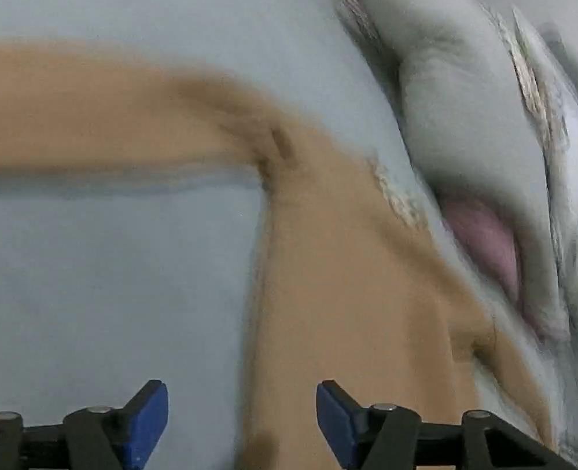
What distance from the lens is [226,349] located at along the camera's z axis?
204mm

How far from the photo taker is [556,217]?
0.641 metres

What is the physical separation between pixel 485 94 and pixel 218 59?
46.6 centimetres

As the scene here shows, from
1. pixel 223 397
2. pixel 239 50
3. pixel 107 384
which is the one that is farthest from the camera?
pixel 239 50

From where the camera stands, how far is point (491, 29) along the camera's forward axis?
0.692m

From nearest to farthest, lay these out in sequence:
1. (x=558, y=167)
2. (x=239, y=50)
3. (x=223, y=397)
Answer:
1. (x=223, y=397)
2. (x=239, y=50)
3. (x=558, y=167)

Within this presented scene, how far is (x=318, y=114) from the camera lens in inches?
18.87

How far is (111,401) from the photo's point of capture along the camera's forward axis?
152mm

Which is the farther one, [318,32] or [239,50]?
[318,32]

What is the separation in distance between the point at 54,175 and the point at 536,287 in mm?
715

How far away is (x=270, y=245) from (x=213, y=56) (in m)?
0.250

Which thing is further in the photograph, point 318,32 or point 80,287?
point 318,32

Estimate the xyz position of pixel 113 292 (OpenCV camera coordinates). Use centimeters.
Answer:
(-8.0, 2.5, 18.4)

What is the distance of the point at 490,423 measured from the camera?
0.088 meters

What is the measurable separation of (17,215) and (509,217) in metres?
0.667

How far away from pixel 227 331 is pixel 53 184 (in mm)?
120

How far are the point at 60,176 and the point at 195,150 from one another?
9.6 centimetres

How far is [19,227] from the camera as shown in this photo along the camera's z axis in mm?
173

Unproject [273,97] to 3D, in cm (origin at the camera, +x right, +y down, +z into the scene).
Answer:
(-1.4, -14.4, 43.4)

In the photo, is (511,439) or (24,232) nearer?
(511,439)

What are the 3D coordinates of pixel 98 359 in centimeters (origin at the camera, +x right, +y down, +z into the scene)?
(-7.9, 5.1, 16.0)

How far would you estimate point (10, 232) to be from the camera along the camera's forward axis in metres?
0.168

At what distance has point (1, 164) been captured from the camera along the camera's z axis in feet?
0.597
